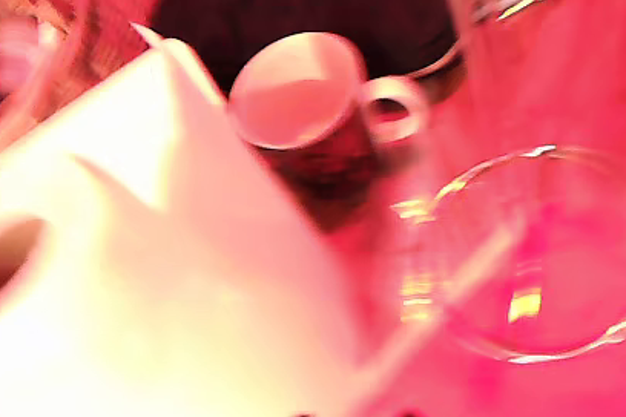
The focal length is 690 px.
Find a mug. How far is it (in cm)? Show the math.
Pixel: (301, 98)
Endpoints: (263, 49), (378, 157)
Size in the image = √((378 - 263)² + (157 - 49)²) = 158 px
Real size ≈ 9.9 cm
Distance from the camera = focal length × real size / size in the image = 690 × 9.9 / 158 = 43.2 cm
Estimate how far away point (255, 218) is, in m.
0.321
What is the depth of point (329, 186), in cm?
45.7
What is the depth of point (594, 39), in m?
0.446
